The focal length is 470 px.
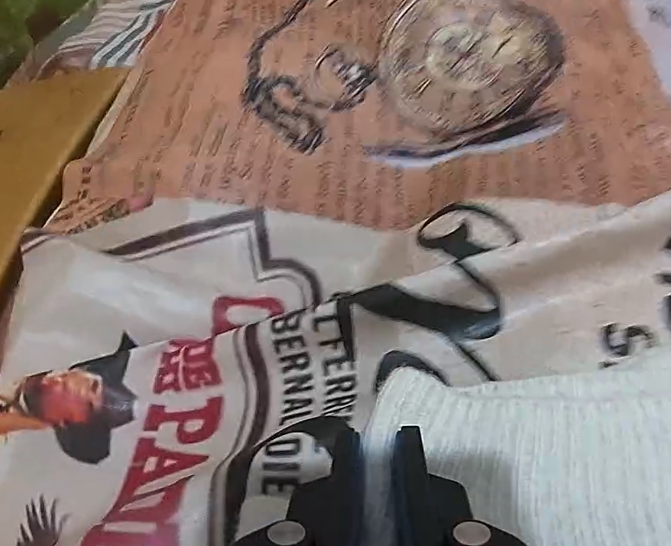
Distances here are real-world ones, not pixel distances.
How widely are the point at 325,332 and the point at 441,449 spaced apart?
3.07 inches

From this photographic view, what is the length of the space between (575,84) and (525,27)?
0.065 metres

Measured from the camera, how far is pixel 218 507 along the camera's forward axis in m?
0.138

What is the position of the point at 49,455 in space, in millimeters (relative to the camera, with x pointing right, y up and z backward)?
(-125, -73, -163)

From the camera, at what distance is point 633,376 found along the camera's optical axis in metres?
0.125

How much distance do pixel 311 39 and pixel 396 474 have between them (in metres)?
0.320

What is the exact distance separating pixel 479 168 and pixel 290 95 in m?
0.132

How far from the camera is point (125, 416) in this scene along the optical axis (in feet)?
0.612

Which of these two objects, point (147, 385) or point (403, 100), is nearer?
point (147, 385)

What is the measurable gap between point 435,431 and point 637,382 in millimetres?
67

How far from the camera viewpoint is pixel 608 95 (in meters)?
0.247

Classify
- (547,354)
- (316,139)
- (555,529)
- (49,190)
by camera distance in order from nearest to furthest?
(555,529)
(547,354)
(316,139)
(49,190)

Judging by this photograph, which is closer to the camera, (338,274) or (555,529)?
(555,529)

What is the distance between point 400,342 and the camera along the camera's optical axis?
18.2cm

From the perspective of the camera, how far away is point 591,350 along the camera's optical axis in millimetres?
154

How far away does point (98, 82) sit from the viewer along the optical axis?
16.44 inches

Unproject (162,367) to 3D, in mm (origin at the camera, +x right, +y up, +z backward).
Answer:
(-81, -42, -204)

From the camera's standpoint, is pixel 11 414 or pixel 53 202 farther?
pixel 53 202

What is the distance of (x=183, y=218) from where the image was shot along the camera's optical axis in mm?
250

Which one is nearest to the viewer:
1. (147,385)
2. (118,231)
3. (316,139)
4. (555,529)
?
(555,529)

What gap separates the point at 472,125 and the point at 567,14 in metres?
0.146

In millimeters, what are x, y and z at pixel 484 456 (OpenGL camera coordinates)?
(39, -49, -114)

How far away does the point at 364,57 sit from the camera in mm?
318
